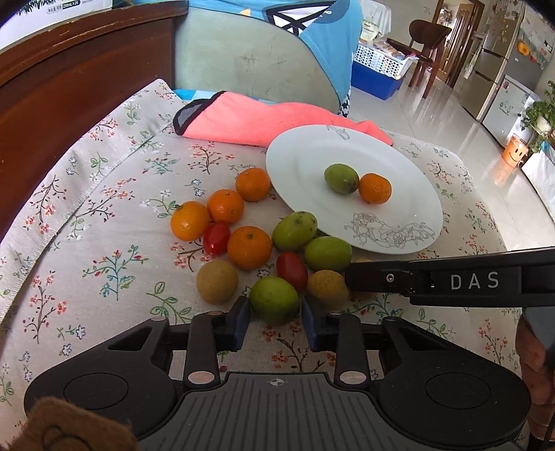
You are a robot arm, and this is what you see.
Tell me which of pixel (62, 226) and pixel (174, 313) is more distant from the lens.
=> pixel (62, 226)
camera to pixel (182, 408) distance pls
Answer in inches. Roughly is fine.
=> 2
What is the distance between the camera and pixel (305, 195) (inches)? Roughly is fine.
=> 9
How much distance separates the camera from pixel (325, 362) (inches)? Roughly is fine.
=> 6
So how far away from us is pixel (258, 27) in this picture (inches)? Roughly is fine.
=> 12
